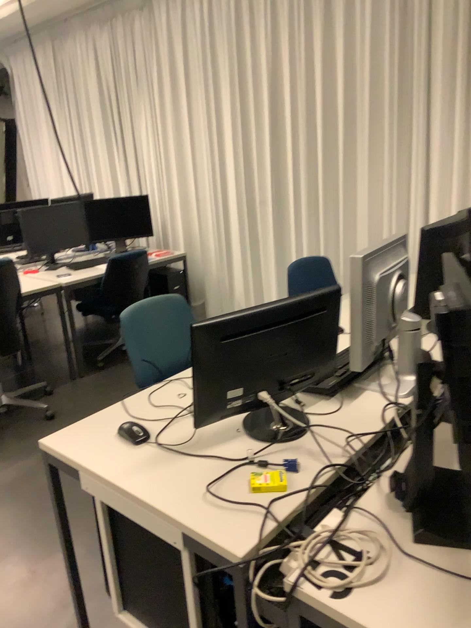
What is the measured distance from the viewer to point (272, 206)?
13.2ft

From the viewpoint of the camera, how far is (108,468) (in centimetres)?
136

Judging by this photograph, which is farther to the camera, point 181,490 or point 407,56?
point 407,56

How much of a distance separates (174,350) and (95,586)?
3.07 ft

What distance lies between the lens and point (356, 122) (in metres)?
3.38

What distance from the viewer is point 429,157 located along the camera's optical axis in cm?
311

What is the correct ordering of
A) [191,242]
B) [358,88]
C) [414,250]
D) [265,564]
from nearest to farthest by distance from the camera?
[265,564], [414,250], [358,88], [191,242]

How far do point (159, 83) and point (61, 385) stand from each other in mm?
2683

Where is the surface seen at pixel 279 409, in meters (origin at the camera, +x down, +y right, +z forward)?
(0.30, 0.13, 1.53)

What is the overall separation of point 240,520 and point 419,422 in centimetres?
45

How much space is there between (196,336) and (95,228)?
3.41 m

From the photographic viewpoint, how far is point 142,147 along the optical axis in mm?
4836

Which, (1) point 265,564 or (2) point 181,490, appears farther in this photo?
(2) point 181,490

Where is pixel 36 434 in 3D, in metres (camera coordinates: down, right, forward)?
(0.76, -1.18, 3.12)

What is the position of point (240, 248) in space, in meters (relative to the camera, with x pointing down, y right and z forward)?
(-0.50, 0.05, 4.36)

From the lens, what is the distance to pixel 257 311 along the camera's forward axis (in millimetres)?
1394

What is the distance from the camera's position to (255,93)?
3855 millimetres

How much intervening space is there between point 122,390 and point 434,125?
256 centimetres

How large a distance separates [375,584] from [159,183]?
4.28 m

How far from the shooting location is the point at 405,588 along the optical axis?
0.94 metres

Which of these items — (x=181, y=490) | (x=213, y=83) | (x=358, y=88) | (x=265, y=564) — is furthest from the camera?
(x=213, y=83)

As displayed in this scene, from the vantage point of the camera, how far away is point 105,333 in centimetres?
441

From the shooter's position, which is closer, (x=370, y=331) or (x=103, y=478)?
(x=103, y=478)
